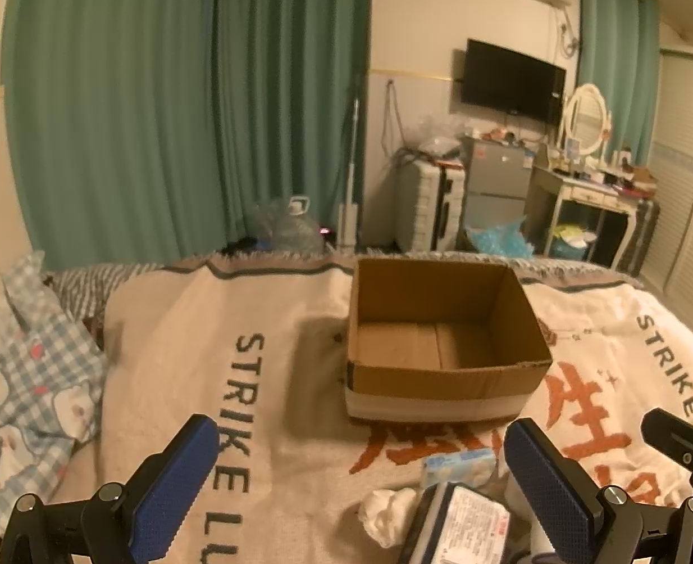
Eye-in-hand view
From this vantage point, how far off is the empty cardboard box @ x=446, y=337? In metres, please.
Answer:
0.487
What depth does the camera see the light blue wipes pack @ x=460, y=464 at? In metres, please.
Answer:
0.282
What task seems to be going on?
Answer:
Packing items into a box
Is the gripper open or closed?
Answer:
It's open
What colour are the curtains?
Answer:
The curtains are green.
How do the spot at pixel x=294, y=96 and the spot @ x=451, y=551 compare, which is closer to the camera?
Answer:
spot @ x=451, y=551
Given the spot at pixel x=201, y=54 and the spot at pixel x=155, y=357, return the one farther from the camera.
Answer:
spot at pixel x=201, y=54
